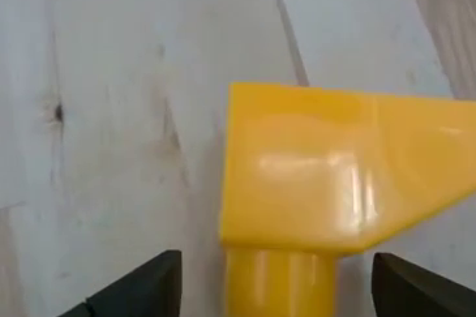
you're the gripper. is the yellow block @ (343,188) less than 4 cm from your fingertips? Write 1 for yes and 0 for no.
1
